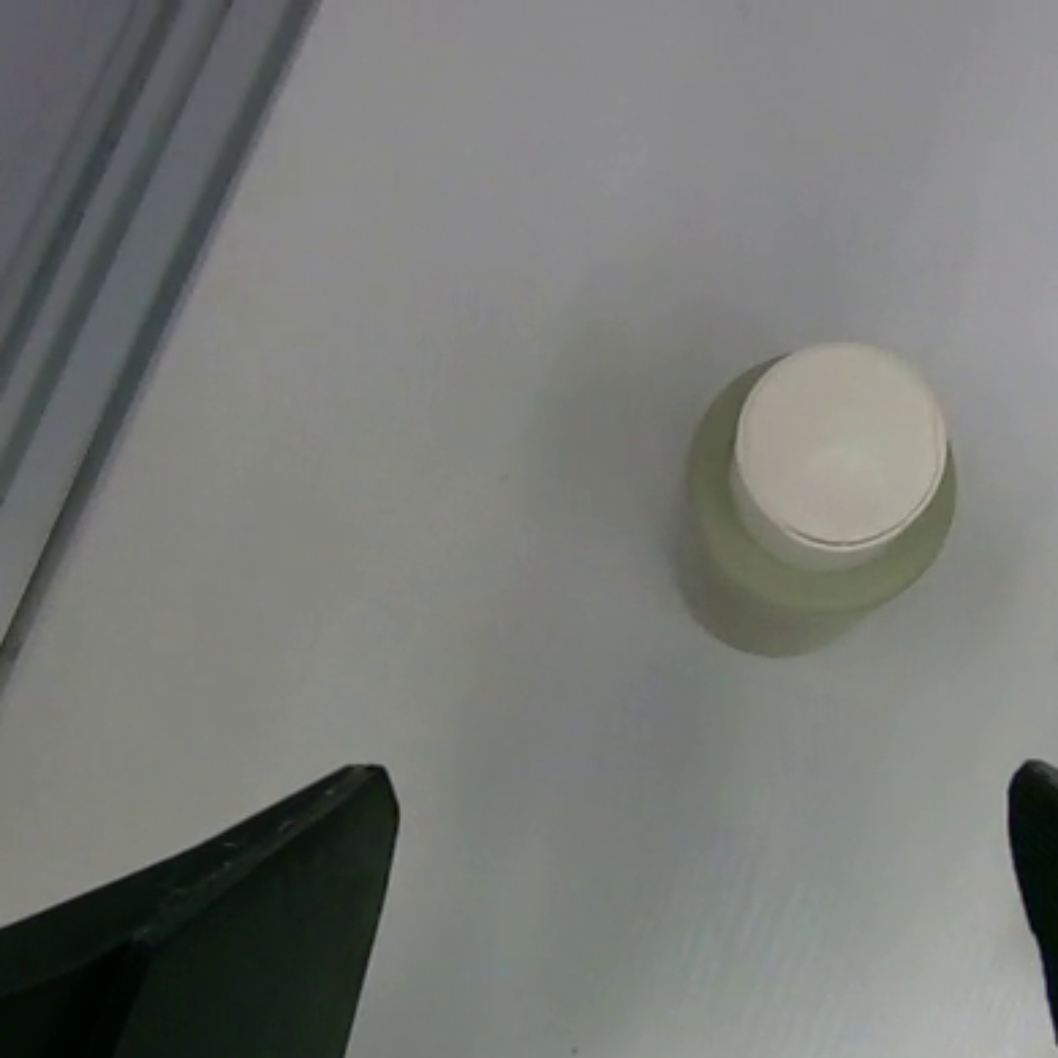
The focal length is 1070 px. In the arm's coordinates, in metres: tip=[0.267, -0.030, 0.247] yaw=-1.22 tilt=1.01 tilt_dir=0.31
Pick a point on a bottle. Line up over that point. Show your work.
Bottle: at (820, 488)
Going straight down, the gripper lands at: (660, 800)
Error right in the image: about 0.032 m
Error up in the image: about 0.068 m
Image right, in the arm's axes = (cos(yaw), sin(yaw)) = (cos(-1.22), sin(-1.22)) = (0.344, -0.939)
Image up, in the arm's axes = (-sin(yaw), cos(yaw)) = (0.939, 0.344)
Move = error right * image right + error up * image up = 0.032 * (0.344, -0.939) + 0.068 * (0.939, 0.344) = (0.075, -0.007) m
New position = tip + move = (0.267, -0.030) + (0.075, -0.007) = (0.342, -0.037) m
Distance to move = sqrt(0.075^2 + (-0.007)^2) = 0.075 m
Lined up already (within 0.02 m)? 0.075 >= 0.02, so no
